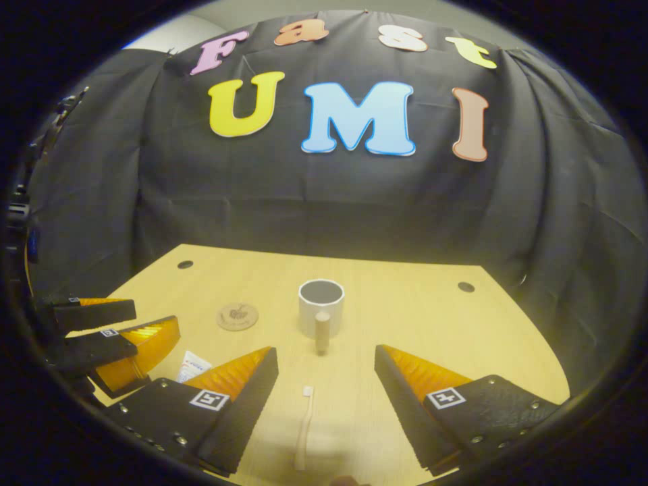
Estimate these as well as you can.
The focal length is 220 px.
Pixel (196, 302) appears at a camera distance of 42.2 cm.
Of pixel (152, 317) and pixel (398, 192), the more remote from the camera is pixel (398, 192).
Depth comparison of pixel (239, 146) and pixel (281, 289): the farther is pixel (239, 146).
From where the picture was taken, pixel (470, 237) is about 62.8 cm away.
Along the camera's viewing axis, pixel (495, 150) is 49.9 cm out.
